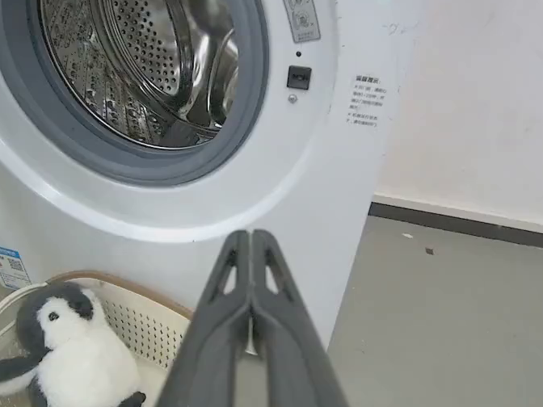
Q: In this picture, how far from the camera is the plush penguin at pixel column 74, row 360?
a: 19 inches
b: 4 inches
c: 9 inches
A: a
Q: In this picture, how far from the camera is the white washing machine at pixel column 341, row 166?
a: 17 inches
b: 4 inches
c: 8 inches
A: a
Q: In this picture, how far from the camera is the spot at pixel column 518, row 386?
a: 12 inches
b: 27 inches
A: b
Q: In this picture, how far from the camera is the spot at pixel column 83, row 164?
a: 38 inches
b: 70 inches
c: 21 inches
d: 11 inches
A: c
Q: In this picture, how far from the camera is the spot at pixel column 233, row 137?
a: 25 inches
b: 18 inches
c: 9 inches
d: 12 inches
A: b
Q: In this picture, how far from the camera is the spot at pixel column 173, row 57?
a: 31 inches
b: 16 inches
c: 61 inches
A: a
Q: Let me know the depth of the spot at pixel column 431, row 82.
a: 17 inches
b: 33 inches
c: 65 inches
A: b
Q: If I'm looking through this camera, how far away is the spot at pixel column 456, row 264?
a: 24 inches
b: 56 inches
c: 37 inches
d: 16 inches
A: c
